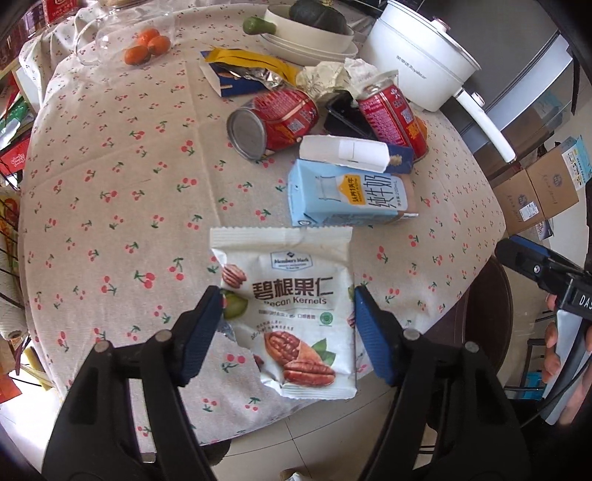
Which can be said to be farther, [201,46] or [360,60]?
[201,46]

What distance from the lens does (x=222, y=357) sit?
0.472ft

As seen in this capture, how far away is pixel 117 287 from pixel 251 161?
16.4 cm

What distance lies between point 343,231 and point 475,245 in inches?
11.03

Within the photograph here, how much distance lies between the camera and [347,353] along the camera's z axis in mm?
101

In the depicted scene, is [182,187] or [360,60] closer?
[182,187]

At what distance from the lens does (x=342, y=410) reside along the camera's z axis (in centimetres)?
41.9

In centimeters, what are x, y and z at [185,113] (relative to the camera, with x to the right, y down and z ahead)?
(-11.0, -13.0, 20.7)

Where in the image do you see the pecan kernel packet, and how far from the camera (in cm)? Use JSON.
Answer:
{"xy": [292, 314], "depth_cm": 10.9}

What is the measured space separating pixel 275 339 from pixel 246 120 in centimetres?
16.9

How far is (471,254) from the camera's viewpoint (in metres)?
0.24

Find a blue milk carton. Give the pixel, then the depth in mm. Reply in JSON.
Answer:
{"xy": [348, 199], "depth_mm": 175}

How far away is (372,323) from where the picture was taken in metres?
0.09

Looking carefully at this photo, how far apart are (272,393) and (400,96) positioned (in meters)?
0.28

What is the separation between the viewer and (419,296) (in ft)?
0.65

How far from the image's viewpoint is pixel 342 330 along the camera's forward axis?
0.10 metres

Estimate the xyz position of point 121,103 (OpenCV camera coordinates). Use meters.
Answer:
(-0.203, -0.160, 0.191)

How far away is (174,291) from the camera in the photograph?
0.15 meters

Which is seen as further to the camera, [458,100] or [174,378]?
[458,100]
